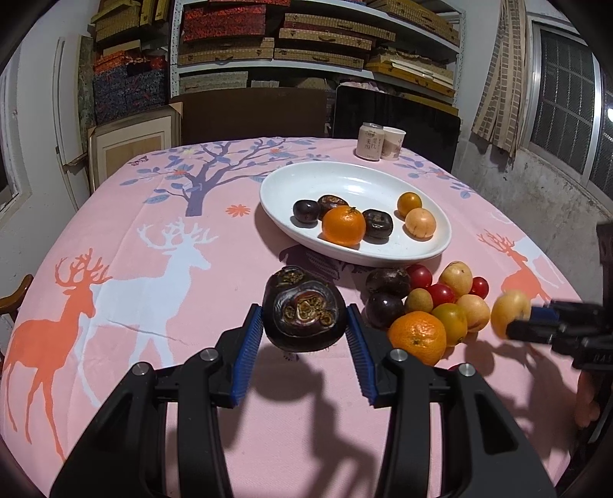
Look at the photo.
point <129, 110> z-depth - 94.4 centimeters
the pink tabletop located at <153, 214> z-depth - 27.8 centimeters
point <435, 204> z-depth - 31.1 centimeters
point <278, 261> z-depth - 23.8 centimeters
